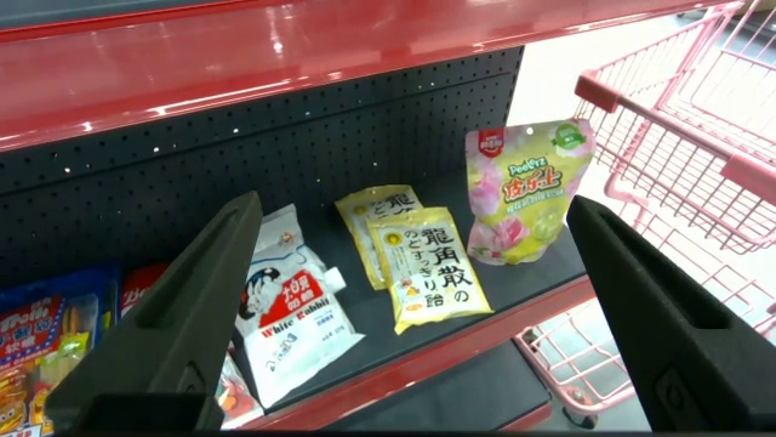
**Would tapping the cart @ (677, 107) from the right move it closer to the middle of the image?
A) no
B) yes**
B

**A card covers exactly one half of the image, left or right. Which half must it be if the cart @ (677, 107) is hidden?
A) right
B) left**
A

